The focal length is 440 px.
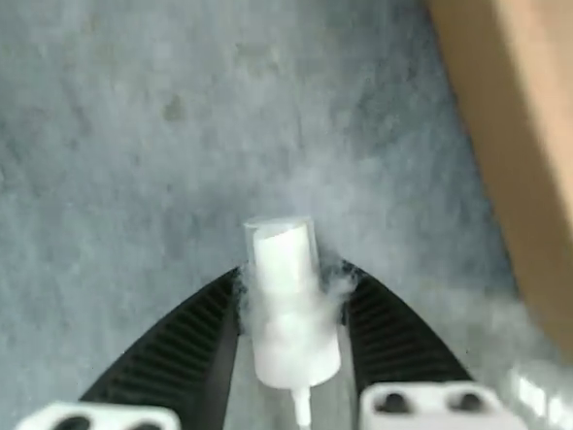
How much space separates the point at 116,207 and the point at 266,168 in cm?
4.1

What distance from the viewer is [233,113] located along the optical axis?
105 millimetres

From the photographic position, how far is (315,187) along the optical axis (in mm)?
109

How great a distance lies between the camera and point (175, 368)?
92mm

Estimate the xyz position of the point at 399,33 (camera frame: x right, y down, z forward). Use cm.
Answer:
(2.5, -4.0, 9.8)

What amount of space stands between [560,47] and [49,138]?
0.394 feet

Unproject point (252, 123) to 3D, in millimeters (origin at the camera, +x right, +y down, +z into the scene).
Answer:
(-8, -22, 105)

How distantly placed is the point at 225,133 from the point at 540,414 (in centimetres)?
11.6

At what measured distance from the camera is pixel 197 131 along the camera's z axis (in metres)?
0.11

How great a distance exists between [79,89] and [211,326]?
6.5cm

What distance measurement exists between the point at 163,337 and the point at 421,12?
93 millimetres

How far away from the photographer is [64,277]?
120 mm

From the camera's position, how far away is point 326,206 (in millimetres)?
110

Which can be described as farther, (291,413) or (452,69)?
(291,413)

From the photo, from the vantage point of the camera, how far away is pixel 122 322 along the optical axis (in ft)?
0.40

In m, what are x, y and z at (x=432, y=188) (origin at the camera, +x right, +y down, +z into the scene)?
(0.035, -0.006, 0.107)

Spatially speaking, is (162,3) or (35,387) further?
(35,387)

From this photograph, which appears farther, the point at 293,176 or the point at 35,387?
the point at 35,387

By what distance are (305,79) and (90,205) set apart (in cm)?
6.3

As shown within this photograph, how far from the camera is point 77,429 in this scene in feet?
0.25

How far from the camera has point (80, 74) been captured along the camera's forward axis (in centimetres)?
10.4
